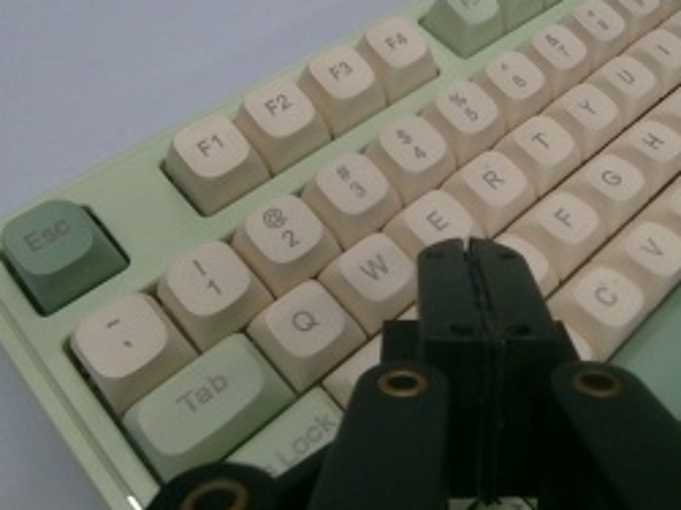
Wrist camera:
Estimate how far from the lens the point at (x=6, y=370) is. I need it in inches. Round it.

6 inches.

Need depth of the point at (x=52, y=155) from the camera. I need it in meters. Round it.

0.19 meters.

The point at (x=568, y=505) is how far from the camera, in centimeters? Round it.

6 centimeters.

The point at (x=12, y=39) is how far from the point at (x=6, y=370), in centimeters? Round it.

13 centimeters.

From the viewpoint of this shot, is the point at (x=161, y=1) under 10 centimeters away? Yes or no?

No.

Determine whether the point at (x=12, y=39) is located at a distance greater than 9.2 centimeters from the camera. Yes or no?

Yes.

